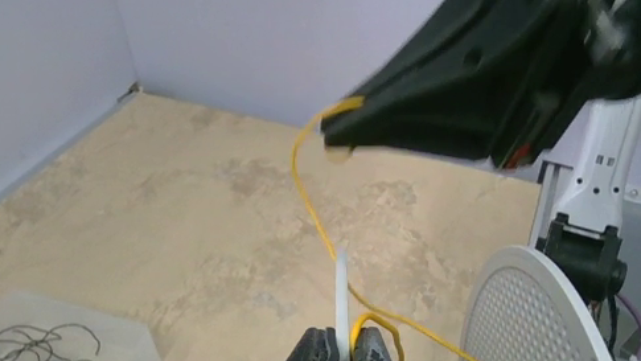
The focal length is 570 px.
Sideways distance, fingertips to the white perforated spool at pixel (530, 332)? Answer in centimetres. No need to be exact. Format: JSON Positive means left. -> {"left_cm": -6}
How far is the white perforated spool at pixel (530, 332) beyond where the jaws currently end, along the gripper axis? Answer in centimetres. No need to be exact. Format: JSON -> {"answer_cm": 2}
